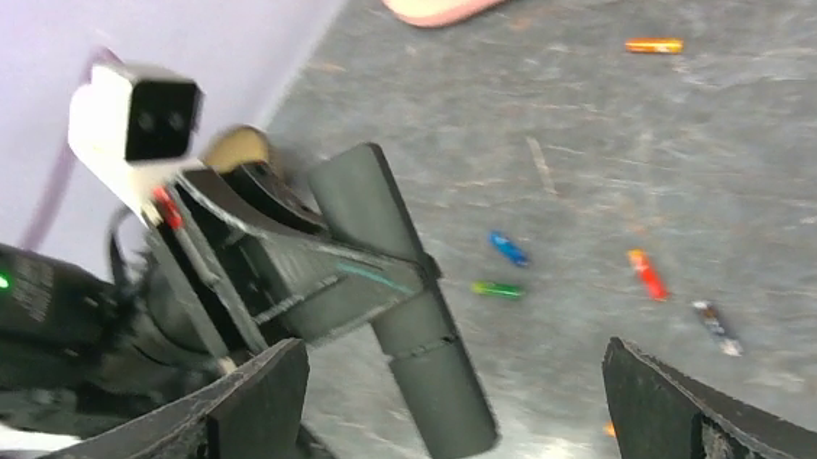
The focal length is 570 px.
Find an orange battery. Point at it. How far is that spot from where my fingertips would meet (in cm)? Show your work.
Where the fingertips would meet: at (452, 351), depth ≈ 14.9 cm
Orange battery: at (639, 259), depth ≈ 42.1 cm
Ahead = object depth - fingertip depth = 42.1 - 14.9 = 27.2 cm
Right of the fingertips ≈ 13.5 cm
Down from the fingertips ≈ -3.4 cm
Distance = sqrt(ahead^2 + right^2 + down^2) = sqrt(27.2^2 + 13.5^2 + (-3.4)^2) = 30.6 cm
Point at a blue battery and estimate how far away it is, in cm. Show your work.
Position in the image: (513, 252)
Edges: (491, 232), (527, 266)
Span in pixels = sqrt((527 - 491)^2 + (266 - 232)^2) = 50 px
Real span ≈ 4.4 cm
Distance = focal length * real span / span in pixels = 570 * 4.4 / 50 = 50.2 cm
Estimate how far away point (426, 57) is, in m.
0.602
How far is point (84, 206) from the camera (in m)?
0.652
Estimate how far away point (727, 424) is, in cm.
8.9
